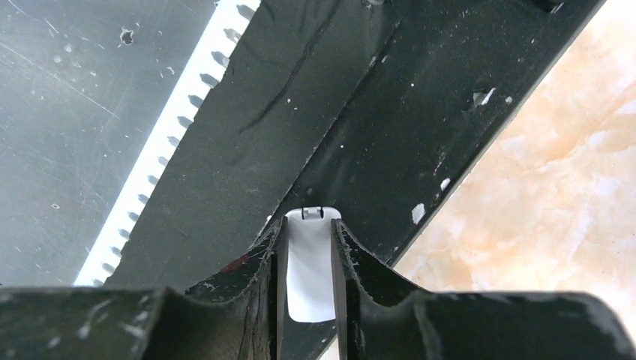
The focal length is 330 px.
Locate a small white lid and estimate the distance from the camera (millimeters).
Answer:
[309,277], 154 millimeters

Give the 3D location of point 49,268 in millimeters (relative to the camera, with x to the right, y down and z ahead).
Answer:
(-139, 45, 165)

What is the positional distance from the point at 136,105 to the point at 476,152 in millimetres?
155

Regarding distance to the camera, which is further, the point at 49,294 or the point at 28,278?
the point at 28,278

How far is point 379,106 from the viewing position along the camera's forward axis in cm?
14.2

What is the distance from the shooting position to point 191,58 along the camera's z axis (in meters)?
0.139

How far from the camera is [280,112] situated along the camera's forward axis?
0.142 metres

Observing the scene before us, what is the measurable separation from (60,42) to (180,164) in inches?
2.83

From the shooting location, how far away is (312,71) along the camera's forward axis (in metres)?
0.137

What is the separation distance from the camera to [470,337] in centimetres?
3.2

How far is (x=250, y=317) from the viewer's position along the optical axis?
6.4 cm

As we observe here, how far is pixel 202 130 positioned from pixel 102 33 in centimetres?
5.8

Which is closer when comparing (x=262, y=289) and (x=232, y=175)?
(x=262, y=289)

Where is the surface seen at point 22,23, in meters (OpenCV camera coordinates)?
(-0.126, -0.067, 0.137)

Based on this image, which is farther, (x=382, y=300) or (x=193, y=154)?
(x=193, y=154)

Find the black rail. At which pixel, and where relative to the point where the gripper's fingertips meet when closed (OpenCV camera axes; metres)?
(390, 112), offset (0.036, -0.051, -0.007)

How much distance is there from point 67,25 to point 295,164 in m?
0.113

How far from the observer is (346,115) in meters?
0.143

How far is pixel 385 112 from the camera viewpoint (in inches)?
5.60
